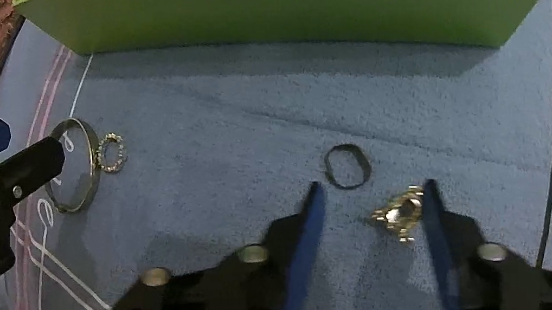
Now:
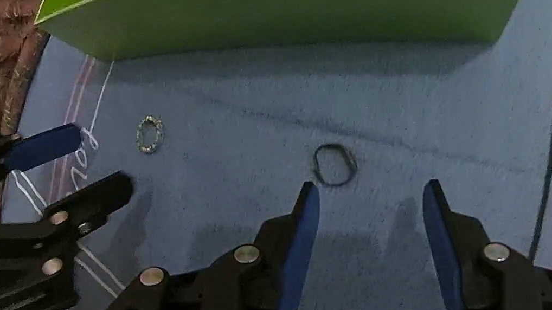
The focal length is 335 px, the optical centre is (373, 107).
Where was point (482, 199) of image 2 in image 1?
[495, 196]
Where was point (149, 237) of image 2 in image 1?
[136, 249]
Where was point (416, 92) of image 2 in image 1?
[428, 93]
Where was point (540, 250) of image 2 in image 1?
[548, 245]
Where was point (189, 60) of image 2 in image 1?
[181, 56]
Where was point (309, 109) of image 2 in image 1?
[318, 108]
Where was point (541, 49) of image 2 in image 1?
[541, 54]
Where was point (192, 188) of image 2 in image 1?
[187, 194]
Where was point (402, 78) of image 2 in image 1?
[414, 78]
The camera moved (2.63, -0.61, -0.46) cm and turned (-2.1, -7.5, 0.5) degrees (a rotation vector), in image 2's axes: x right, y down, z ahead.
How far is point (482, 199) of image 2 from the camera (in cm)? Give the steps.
Same point in image 1: (495, 196)
Lens distortion: too large to triangulate
Depth ≈ 14.2 cm
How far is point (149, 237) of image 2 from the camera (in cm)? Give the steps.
Same point in image 1: (136, 249)
Lens distortion: too large to triangulate
Depth ≈ 15.4 cm
